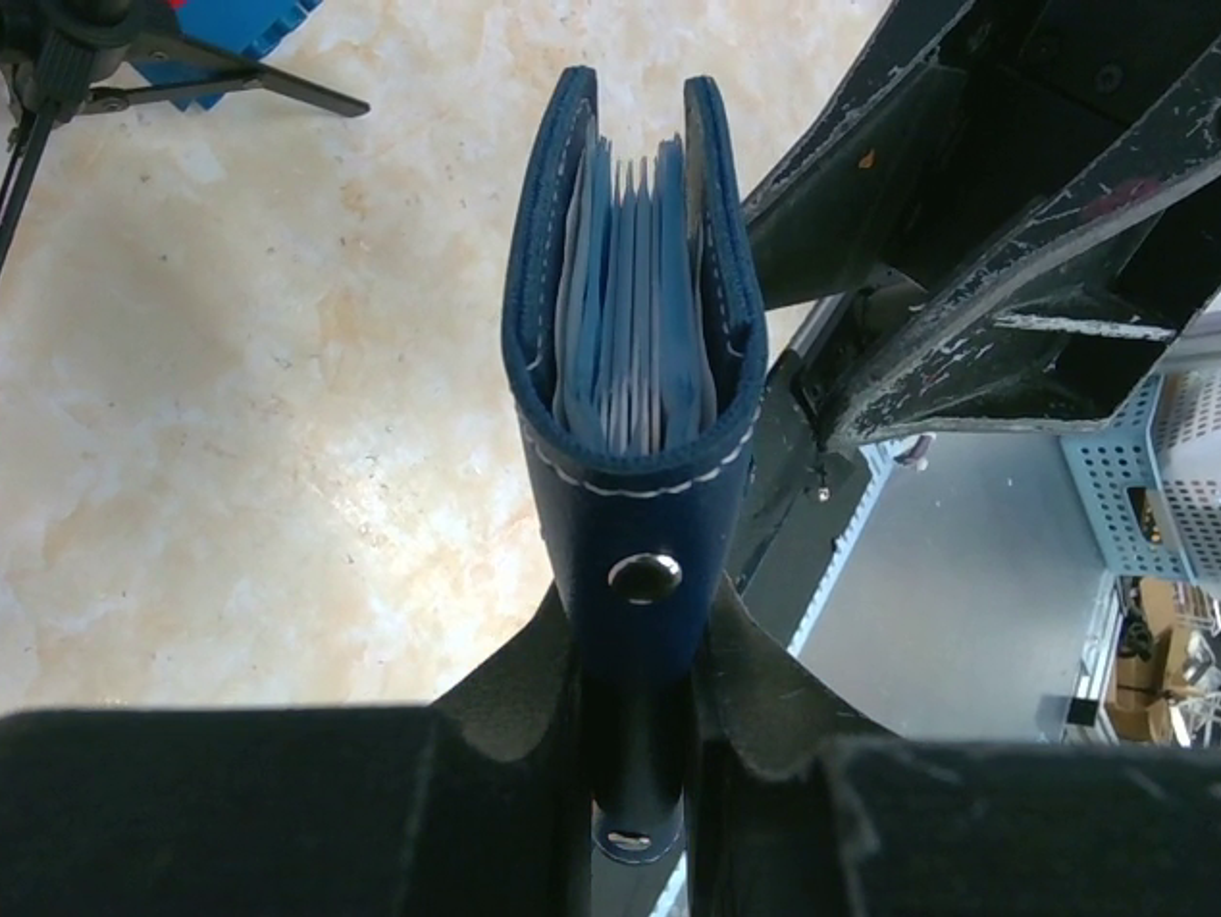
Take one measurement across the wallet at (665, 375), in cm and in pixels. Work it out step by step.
Real size ≈ 2.3 cm
Edge pixels: (512, 385), (765, 370)
Size in pixels = √((765 − 512)² + (385 − 370)²) = 253 px
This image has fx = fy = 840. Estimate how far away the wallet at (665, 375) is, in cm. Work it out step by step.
Distance from the camera = focal length × real size ÷ size in pixels = 840 × 2.3 ÷ 253 = 7.6 cm
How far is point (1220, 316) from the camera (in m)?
0.727
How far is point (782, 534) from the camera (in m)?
0.494
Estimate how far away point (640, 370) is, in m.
0.080
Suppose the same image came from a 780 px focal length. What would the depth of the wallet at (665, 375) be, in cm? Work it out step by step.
Distance from the camera = focal length × real size ÷ size in pixels = 780 × 2.3 ÷ 253 = 7.1 cm
